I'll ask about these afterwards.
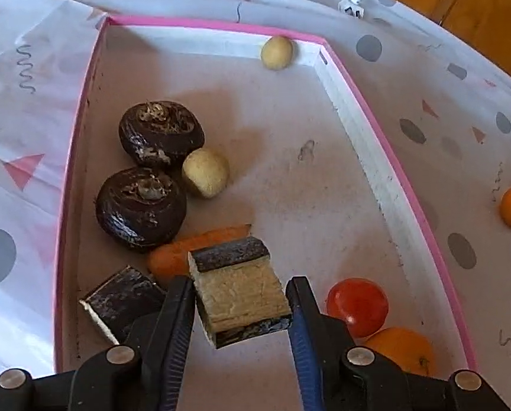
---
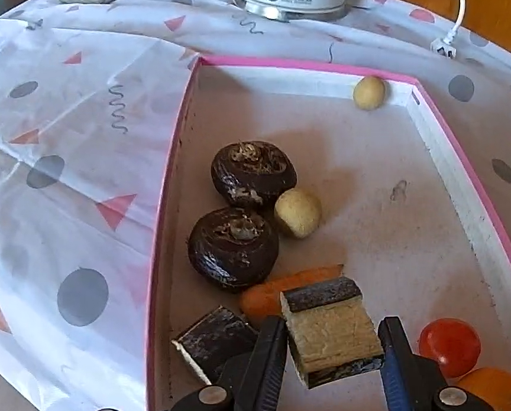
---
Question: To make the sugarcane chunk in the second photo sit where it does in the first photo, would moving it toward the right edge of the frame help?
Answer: no

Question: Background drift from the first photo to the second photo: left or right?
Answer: right

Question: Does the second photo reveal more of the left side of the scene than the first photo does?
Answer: yes

